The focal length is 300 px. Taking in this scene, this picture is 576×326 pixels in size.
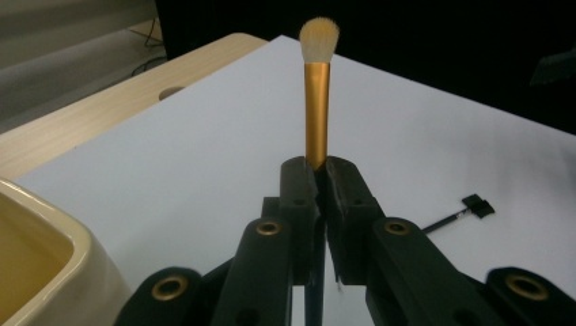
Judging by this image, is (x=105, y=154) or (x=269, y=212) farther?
(x=105, y=154)

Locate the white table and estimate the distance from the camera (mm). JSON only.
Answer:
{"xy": [189, 156], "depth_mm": 302}

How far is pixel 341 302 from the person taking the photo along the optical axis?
0.215 meters

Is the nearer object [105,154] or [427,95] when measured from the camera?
[105,154]

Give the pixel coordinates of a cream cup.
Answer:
(64, 261)

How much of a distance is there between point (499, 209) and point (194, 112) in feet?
1.153

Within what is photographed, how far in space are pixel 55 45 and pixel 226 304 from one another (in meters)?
1.567

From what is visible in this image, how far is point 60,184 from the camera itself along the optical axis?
0.259 metres

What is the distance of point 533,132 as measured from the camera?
1.343ft

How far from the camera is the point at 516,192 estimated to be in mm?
320

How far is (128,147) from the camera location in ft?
0.988

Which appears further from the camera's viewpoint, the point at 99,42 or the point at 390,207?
the point at 99,42

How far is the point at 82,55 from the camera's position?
1.455 m

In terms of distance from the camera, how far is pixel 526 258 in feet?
0.857

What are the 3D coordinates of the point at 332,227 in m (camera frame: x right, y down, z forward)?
(0.013, 0.019, 0.085)

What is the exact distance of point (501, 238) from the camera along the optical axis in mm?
274

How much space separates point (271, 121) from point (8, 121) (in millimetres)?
1393

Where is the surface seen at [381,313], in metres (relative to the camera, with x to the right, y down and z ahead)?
(0.022, 0.036, 0.070)

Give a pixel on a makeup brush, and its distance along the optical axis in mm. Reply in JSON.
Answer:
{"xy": [315, 102], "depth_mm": 83}

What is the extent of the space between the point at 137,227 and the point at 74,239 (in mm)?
135
